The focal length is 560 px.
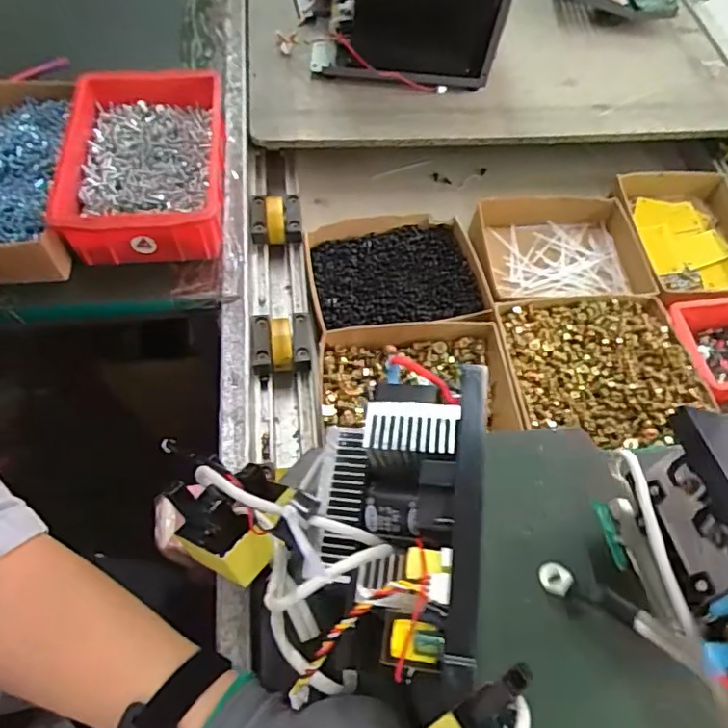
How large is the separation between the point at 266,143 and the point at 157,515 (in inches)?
16.27

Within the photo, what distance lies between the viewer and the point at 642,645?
366 mm

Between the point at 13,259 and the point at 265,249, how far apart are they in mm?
227

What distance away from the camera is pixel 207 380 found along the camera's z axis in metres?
0.910

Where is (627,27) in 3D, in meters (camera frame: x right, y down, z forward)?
(0.343, -0.439, 0.736)

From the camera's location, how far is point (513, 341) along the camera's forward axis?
1.755 feet

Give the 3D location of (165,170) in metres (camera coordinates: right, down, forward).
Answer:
(-0.190, -0.185, 0.539)

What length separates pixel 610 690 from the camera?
0.352 m

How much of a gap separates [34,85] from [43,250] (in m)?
0.212

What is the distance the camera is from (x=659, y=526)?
0.331 meters

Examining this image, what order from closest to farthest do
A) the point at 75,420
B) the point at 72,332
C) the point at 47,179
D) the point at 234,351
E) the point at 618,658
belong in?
1. the point at 618,658
2. the point at 234,351
3. the point at 47,179
4. the point at 72,332
5. the point at 75,420

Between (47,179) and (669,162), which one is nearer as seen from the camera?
(47,179)

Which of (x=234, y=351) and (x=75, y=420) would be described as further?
(x=75, y=420)

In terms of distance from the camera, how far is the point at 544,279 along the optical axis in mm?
616

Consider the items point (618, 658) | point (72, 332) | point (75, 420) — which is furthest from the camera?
point (75, 420)

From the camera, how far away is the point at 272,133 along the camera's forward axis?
615mm

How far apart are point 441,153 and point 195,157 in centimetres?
32.2

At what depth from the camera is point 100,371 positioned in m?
0.905

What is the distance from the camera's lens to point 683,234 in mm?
643

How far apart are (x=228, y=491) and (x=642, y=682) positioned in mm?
285

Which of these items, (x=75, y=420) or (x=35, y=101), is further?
(x=75, y=420)

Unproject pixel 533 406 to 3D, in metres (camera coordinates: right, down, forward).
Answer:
(0.153, 0.039, 0.512)

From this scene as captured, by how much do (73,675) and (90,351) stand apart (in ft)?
2.114
